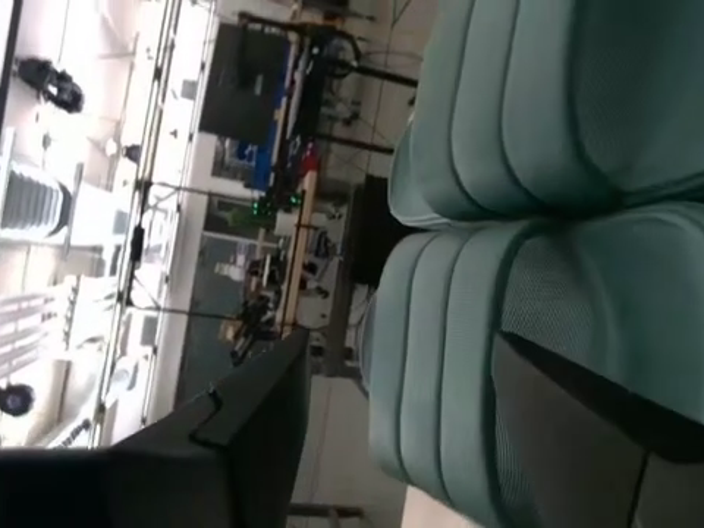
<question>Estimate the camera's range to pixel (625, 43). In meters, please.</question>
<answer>0.11</answer>
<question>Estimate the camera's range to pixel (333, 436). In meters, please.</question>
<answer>4.23</answer>
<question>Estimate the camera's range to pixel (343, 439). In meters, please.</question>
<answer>3.95</answer>
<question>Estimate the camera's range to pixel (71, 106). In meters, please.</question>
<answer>3.88</answer>
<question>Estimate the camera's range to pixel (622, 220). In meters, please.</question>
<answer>0.12</answer>
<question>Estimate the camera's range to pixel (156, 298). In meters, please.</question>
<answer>4.53</answer>
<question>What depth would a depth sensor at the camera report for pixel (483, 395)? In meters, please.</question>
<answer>0.14</answer>
